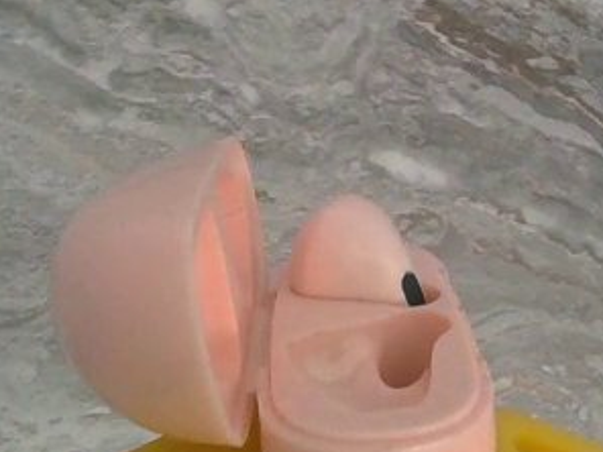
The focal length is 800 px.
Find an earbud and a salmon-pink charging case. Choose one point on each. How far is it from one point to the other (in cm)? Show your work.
Earbud: at (349, 253), depth ~ 8.4 cm
Salmon-pink charging case: at (367, 381), depth ~ 7.1 cm
Gap in the image plane ~ 1.0 cm
Depth gap = 8.4 - 7.1 = 1.3 cm
Distance = sqrt(gap in the image plane**2 + depth gap**2) = sqrt(1.0**2 + 1.3**2) = 1.6 cm
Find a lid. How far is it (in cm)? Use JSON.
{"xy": [159, 267], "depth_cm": 6.4}
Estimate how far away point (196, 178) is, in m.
0.076
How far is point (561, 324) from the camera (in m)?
0.307
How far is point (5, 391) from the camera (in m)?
0.239
